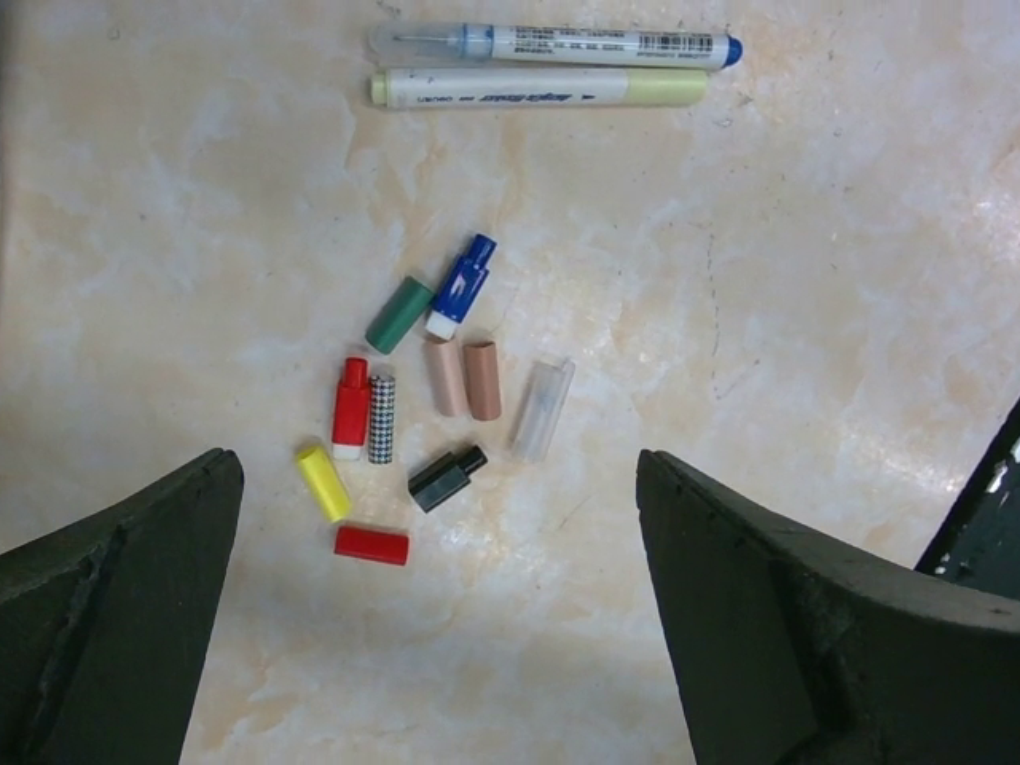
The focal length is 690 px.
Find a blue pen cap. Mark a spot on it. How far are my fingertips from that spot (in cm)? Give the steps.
Where the fingertips would meet: pixel (436, 472), depth ≈ 14.9 cm
Blue pen cap: pixel (466, 279), depth ≈ 26.0 cm
Forward = object depth - fingertip depth = 26.0 - 14.9 = 11.1 cm
Right of the fingertips ≈ 1.1 cm
Down from the fingertips ≈ -5.8 cm
Distance = √(forward² + right² + down²) = √(11.1² + 1.1² + (-5.8)²) = 12.6 cm
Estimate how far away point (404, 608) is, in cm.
30.2
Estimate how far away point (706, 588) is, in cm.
10.9
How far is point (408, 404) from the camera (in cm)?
28.1
